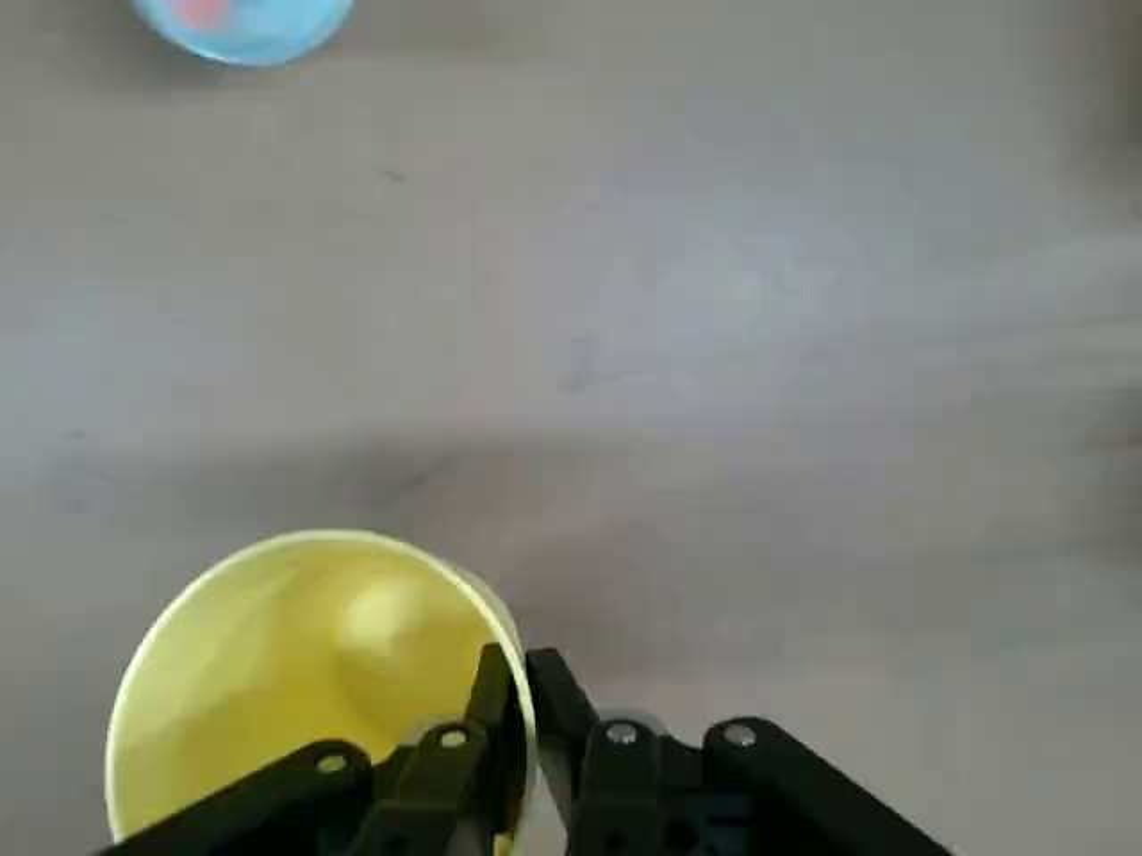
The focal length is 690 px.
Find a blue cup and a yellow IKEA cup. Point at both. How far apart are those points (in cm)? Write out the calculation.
Blue cup: pixel (227, 31), depth ≈ 22.4 cm
Yellow IKEA cup: pixel (323, 633), depth ≈ 17.4 cm
Offset in the image plane ≈ 18.9 cm
Depth offset = 22.4 - 17.4 = 5.0 cm
Distance = √(offset in the image plane² + depth offset²) = √(18.9² + 5.0²) = 19.6 cm
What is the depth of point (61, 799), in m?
0.271
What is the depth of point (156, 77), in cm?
24.7
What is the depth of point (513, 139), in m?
0.249
